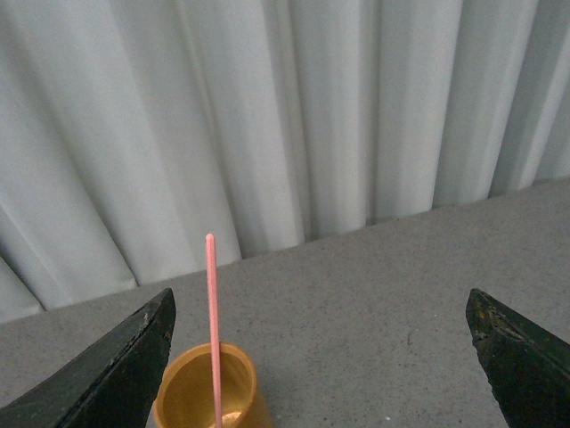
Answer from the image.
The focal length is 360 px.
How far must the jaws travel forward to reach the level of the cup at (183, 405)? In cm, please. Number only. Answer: 10.3
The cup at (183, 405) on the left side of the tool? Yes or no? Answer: Yes.
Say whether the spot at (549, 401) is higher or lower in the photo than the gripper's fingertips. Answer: Lower.
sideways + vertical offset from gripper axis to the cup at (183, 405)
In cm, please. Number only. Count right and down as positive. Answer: (-9.5, 21.7)
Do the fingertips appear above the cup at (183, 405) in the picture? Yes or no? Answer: Yes.
